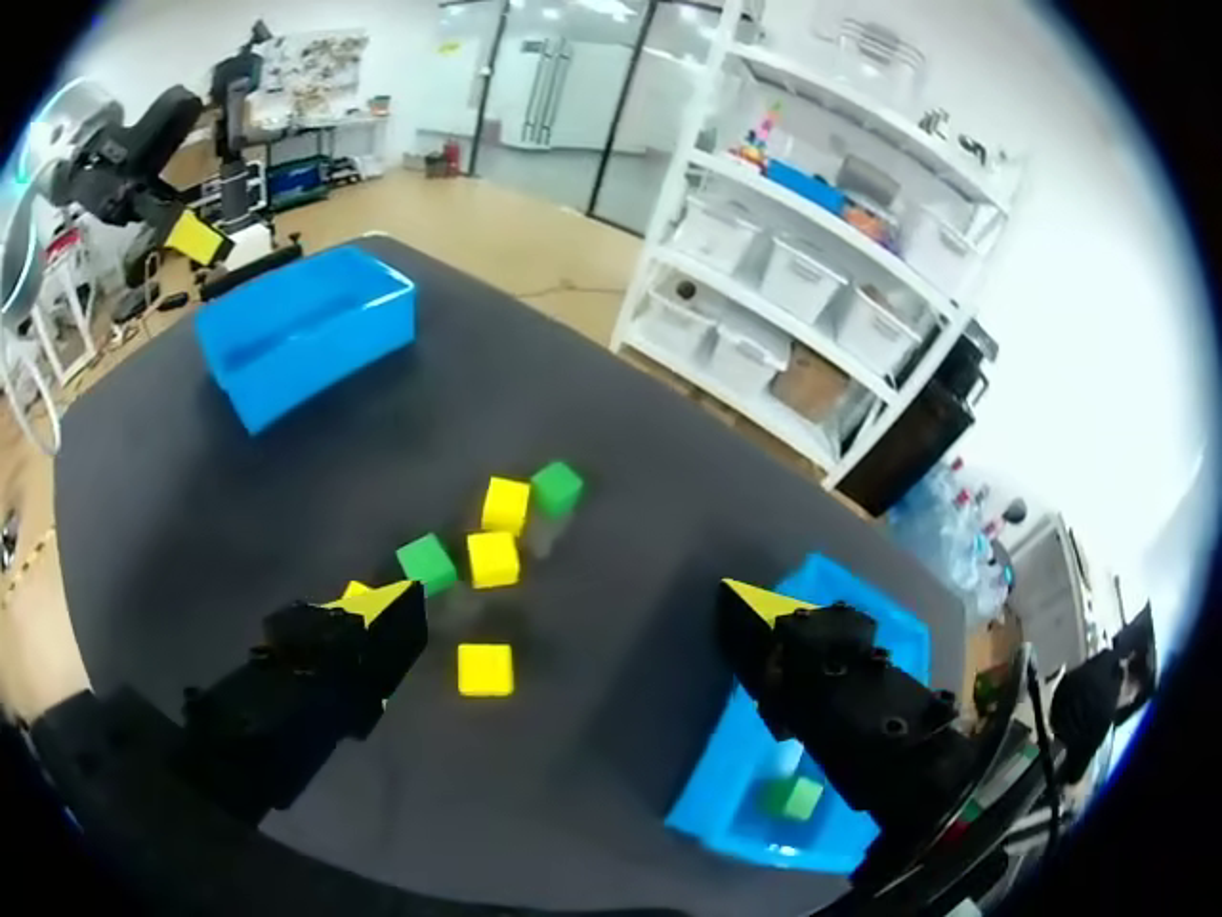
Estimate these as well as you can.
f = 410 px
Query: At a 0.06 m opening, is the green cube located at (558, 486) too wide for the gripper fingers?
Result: Nope
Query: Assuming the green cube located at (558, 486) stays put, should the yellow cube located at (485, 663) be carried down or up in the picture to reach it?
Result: Up
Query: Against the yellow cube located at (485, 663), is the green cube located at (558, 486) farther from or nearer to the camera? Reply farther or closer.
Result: Farther
